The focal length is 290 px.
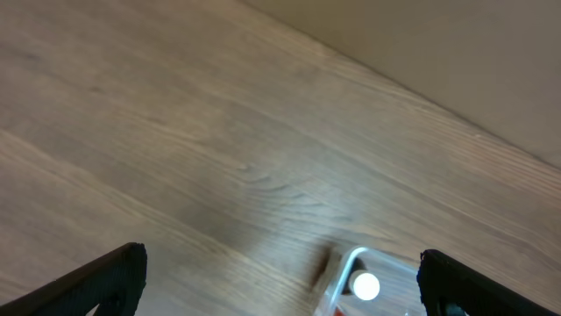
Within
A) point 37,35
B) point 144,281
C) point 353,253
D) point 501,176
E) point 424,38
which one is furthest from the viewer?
point 501,176

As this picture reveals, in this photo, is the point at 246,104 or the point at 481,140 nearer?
the point at 246,104

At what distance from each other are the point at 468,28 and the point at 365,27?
0.14 metres

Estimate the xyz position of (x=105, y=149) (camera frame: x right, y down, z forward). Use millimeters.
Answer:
(-264, -14, 423)

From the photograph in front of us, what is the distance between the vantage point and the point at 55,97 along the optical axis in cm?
42.8

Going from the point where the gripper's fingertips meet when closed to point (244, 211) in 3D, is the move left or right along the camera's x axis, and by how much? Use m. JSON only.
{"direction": "left", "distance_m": 0.057}

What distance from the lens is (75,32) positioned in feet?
1.48

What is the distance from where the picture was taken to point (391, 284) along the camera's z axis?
1.456 feet

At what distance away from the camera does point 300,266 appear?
1.412 feet

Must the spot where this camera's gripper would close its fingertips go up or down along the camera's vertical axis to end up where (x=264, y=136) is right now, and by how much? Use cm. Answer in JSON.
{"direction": "up", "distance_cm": 7.0}

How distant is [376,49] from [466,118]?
0.708 ft

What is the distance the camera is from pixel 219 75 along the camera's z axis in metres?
0.47

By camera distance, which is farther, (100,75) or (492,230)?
(492,230)

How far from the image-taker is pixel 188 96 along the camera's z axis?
0.46m

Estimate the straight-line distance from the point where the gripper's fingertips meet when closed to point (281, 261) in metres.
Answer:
0.35

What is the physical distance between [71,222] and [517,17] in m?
0.63

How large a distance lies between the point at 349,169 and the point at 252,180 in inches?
6.30

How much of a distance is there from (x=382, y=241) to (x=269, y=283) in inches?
7.49

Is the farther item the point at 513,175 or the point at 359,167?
the point at 513,175

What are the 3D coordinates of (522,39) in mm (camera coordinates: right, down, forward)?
(295, -146, 346)

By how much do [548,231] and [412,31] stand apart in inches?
16.95

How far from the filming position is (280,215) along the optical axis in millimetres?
440

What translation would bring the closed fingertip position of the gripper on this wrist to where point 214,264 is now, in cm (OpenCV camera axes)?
(-9.8, 12.0, 31.9)

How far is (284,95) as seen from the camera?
0.48 metres

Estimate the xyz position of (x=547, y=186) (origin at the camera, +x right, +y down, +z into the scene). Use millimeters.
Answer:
(484, 50, 514)

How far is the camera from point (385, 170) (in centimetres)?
47.7

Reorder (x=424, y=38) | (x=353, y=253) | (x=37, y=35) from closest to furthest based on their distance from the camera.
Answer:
1. (x=353, y=253)
2. (x=424, y=38)
3. (x=37, y=35)
